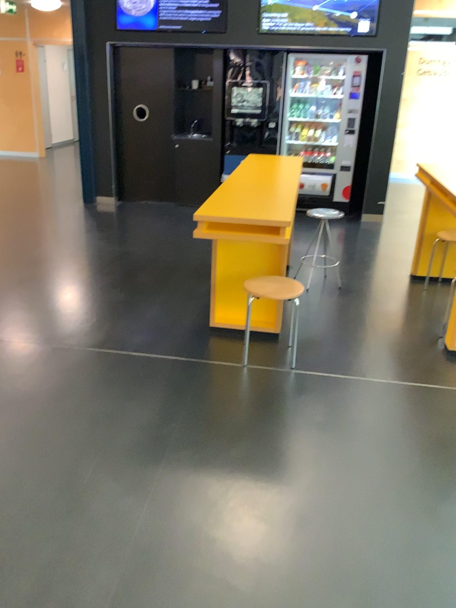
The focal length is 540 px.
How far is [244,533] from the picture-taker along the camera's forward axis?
201 centimetres

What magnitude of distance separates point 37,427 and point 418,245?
10.8 feet

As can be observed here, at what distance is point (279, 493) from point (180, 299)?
209 cm

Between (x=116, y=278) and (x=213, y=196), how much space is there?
1.45 metres

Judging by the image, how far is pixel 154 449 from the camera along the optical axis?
8.00 ft

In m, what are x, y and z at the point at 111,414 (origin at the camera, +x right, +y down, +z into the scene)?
(-0.57, 0.54, 2.67)

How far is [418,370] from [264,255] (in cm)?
113

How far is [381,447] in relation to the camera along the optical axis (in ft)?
8.24

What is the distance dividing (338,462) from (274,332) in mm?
1292

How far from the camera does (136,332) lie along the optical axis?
3.53 metres

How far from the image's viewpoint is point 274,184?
351 centimetres

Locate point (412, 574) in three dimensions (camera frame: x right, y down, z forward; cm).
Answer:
(63, 92, 188)

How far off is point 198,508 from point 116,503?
0.32 metres

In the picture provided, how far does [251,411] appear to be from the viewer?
2750 mm

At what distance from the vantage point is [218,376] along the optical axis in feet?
10.1

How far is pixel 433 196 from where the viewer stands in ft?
14.7

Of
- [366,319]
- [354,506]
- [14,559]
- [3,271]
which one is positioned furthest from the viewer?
[3,271]

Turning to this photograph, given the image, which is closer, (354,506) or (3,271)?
(354,506)

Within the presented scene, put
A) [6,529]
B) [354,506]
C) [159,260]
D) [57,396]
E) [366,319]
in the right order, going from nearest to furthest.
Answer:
[6,529] → [354,506] → [57,396] → [366,319] → [159,260]

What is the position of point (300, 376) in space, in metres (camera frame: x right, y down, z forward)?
(0.41, 0.41, 3.10)

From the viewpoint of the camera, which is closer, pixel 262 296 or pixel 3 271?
pixel 262 296

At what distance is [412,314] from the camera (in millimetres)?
3936

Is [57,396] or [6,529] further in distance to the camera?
[57,396]
